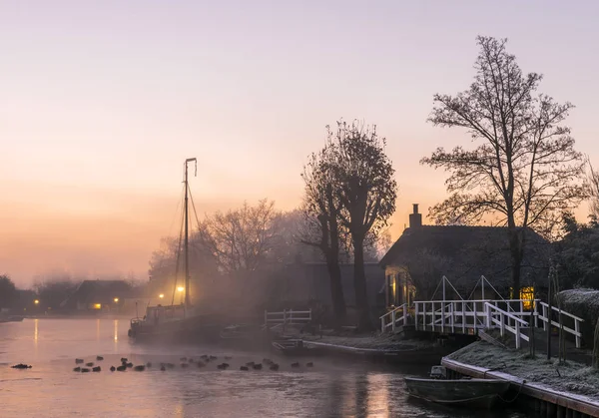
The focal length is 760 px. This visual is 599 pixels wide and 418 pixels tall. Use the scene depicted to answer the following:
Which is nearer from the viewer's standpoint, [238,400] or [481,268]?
[238,400]

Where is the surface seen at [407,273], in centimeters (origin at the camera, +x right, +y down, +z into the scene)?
(774, 464, 5425)

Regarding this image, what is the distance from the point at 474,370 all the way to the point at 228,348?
1417 inches

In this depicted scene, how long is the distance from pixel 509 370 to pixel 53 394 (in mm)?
18615

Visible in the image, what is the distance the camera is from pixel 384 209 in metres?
54.8

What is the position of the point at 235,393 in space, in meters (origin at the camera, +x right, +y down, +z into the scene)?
(-2.65, 7.59, 31.19)

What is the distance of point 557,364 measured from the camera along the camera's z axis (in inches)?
960

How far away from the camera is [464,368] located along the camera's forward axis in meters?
28.3

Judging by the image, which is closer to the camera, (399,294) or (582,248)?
(582,248)

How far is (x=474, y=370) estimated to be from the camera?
89.7ft

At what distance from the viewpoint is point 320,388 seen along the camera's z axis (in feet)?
105

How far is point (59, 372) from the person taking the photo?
41469 millimetres

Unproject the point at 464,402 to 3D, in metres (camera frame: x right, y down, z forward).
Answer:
(5.51, 6.46, 25.31)

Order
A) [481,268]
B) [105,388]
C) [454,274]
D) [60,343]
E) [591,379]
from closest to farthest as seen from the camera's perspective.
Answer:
[591,379] < [105,388] < [481,268] < [454,274] < [60,343]

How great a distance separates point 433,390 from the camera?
2616 cm

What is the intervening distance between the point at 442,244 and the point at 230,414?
108 feet

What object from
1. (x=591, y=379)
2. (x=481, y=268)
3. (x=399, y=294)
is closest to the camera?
(x=591, y=379)

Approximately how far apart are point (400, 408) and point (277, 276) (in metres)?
51.6

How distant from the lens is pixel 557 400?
21.1 m

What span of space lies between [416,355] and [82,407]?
19911 mm

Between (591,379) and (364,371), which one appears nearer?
(591,379)

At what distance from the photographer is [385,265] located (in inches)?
2459

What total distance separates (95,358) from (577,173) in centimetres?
3290
